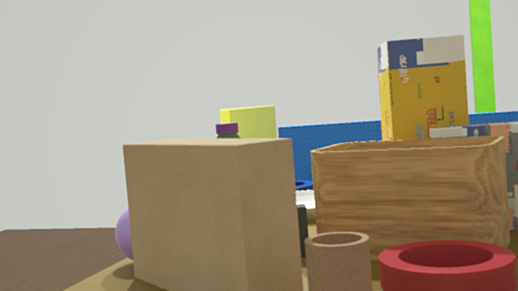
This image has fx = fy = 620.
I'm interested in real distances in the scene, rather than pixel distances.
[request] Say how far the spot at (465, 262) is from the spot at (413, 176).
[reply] 4 in
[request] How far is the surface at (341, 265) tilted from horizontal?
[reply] 90 degrees
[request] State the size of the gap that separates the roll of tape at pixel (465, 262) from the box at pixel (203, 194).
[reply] 3 in
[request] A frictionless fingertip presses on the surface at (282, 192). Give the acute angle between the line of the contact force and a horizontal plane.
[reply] 0 degrees
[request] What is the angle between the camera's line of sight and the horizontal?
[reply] 4 degrees
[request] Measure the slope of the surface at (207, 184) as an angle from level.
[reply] 90 degrees
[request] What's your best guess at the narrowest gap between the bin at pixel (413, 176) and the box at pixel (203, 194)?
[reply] 4 in
